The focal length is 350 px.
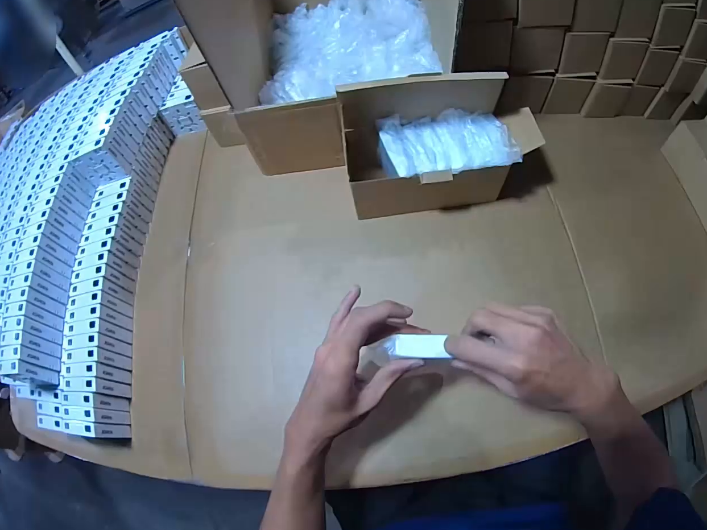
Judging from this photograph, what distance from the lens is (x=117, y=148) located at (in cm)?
46.3

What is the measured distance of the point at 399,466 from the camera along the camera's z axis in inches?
15.01

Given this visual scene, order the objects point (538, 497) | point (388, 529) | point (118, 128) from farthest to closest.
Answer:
point (118, 128), point (388, 529), point (538, 497)

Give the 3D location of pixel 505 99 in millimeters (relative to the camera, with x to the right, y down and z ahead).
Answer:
(253, -281, 506)

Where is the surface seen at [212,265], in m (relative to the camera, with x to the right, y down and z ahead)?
(-0.222, 0.002, 0.522)

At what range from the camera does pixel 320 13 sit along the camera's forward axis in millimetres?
528

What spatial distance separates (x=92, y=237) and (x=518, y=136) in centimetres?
68.2

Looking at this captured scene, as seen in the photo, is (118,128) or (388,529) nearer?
(388,529)

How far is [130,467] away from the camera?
40.0cm

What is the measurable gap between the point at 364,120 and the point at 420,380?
357 mm

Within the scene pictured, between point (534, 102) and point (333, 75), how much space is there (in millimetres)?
362

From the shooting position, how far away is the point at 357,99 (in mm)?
455

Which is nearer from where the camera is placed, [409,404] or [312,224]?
[409,404]

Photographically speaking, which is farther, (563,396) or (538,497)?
(538,497)

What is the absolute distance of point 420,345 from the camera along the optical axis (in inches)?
12.06

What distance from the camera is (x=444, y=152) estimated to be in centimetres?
42.6

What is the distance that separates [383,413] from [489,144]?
0.372 metres

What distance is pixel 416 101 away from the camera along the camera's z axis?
44.2cm

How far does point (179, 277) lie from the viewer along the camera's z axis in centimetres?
51.9

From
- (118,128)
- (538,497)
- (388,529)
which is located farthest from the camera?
(118,128)

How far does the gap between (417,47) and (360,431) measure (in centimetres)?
56.6

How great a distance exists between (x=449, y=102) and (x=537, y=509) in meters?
0.578

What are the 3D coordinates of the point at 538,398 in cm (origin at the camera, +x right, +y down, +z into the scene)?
(14.2, 10.7, 23.2)
